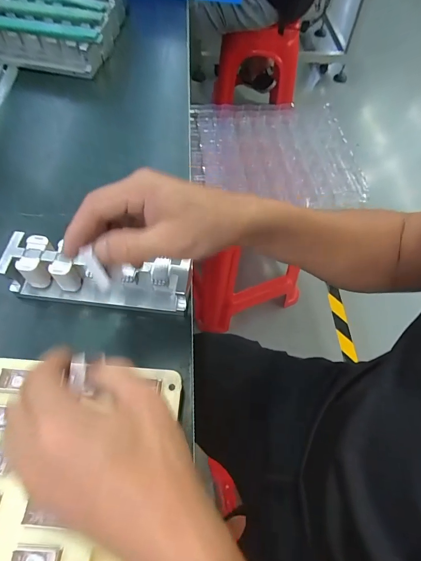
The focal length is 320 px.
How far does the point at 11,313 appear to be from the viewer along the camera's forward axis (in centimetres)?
35.4

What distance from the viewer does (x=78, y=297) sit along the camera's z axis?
35.4cm

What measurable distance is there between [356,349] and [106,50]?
1093 mm

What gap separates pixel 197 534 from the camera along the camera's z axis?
145mm

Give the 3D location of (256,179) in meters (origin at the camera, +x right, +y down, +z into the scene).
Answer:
(0.103, -0.220, 0.729)

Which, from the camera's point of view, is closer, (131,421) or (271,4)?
(131,421)

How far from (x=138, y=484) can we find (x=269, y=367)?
32.6cm

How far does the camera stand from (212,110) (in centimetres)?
86.8

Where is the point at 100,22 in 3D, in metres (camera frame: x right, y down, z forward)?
(-0.190, -0.447, 0.600)

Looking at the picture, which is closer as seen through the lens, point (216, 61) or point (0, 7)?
point (0, 7)

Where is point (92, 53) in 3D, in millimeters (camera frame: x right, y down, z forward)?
(-198, -378, 573)

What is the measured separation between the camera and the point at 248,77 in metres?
1.775

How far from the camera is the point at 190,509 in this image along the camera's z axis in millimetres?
148

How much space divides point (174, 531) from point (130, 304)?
0.235 metres

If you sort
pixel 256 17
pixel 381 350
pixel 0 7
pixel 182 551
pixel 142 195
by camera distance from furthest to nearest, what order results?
1. pixel 256 17
2. pixel 381 350
3. pixel 0 7
4. pixel 142 195
5. pixel 182 551

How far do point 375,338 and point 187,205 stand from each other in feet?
3.537

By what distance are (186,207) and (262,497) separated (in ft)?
1.060

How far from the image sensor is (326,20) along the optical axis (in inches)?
88.51

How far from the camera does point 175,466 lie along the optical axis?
156 mm

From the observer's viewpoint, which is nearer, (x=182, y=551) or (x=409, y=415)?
(x=182, y=551)

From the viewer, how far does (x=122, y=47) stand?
67.8cm

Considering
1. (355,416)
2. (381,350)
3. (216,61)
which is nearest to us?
(355,416)

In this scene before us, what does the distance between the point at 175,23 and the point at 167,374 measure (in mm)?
776
